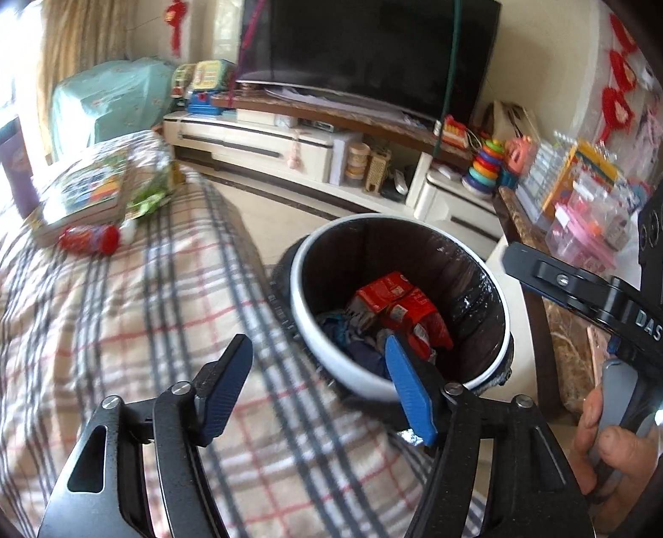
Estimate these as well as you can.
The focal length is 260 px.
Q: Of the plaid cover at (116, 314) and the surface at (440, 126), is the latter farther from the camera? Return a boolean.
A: true
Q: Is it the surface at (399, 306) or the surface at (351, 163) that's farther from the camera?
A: the surface at (351, 163)
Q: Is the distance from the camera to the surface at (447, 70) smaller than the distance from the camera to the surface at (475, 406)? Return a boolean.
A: false
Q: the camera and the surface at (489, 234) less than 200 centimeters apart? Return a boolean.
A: true
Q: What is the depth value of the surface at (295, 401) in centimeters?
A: ~15.5 centimeters
